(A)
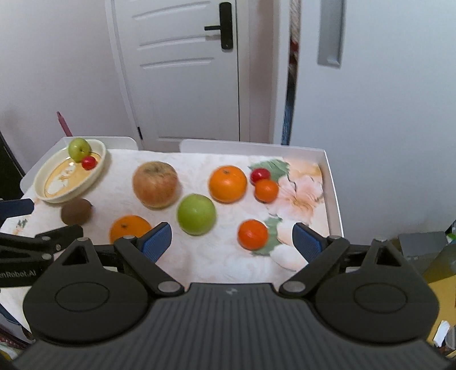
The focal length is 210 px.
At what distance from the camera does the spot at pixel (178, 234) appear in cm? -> 28.6
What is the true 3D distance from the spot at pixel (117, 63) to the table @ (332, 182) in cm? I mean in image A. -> 146.0
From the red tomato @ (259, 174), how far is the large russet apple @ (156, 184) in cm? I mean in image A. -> 16.2
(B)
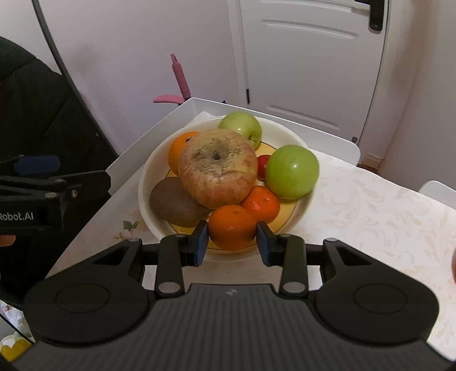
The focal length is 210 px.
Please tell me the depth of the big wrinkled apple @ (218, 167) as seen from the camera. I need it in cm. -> 16.9
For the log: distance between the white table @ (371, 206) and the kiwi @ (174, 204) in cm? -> 22.5
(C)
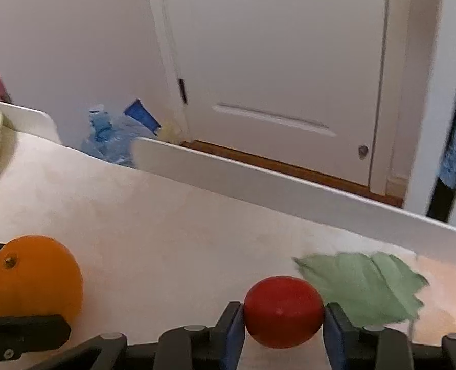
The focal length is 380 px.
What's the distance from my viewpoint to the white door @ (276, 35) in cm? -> 112.9
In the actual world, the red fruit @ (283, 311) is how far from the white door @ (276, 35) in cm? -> 113.2
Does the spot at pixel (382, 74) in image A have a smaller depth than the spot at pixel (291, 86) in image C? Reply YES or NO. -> YES
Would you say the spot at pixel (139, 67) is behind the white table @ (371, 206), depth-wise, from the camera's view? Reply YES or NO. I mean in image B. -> YES
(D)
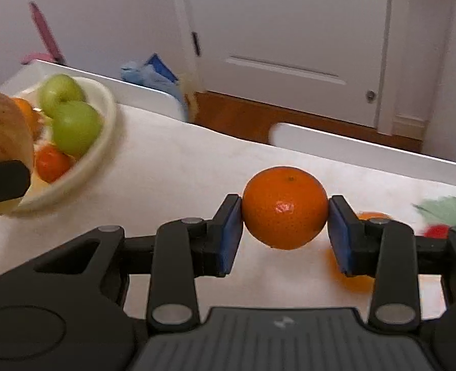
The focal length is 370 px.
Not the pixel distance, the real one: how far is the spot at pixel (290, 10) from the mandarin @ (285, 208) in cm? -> 121.7
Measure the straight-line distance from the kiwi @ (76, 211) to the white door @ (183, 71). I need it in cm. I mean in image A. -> 112.0
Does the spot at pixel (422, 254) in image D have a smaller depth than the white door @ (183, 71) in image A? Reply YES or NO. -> YES
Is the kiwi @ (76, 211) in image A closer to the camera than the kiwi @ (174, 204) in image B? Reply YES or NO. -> NO
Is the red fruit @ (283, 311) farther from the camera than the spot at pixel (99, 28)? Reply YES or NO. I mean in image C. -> NO
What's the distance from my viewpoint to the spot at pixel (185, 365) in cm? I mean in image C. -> 7.7
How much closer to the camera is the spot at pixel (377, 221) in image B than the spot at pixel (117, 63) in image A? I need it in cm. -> 94.3
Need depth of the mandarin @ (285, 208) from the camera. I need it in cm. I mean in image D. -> 13.5
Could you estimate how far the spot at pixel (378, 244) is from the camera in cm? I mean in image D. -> 9.8
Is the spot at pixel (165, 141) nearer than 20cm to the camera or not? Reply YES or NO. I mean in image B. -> NO
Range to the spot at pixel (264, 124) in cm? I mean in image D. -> 151.8
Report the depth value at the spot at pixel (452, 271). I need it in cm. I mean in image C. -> 16.7
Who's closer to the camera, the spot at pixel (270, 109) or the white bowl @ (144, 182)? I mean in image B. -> white bowl @ (144, 182)
